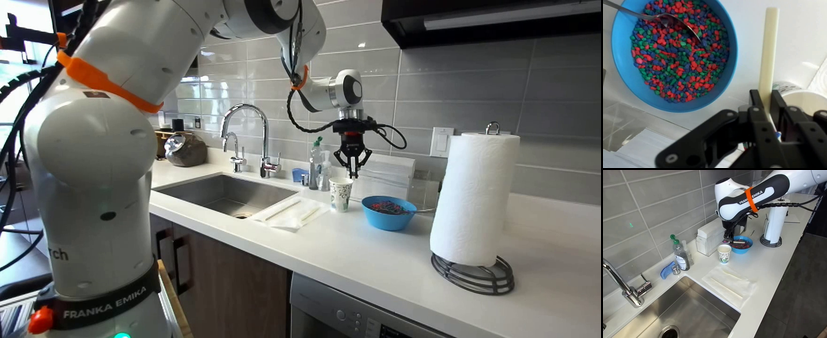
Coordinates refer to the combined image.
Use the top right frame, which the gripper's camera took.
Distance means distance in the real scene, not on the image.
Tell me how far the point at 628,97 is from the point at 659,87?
0.340ft

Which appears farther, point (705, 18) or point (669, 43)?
point (669, 43)

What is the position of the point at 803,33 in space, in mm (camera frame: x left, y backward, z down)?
(-138, -272, -78)

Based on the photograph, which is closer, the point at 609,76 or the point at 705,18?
the point at 705,18

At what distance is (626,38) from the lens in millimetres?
276

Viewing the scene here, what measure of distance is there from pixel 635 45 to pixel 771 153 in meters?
0.265

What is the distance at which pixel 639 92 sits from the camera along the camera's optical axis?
27.8 centimetres

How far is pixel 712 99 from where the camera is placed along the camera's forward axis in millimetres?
258

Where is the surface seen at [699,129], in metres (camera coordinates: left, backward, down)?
(0.009, -0.105, 0.026)

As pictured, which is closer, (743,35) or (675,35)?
(675,35)

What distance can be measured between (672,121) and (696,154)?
275 mm

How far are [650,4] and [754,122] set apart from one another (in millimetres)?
236

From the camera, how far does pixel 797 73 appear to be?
288 millimetres

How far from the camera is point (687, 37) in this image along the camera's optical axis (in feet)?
0.878

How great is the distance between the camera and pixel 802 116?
0.376 ft

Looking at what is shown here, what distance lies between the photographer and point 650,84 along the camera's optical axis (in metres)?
0.291

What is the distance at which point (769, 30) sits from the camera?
0.147m
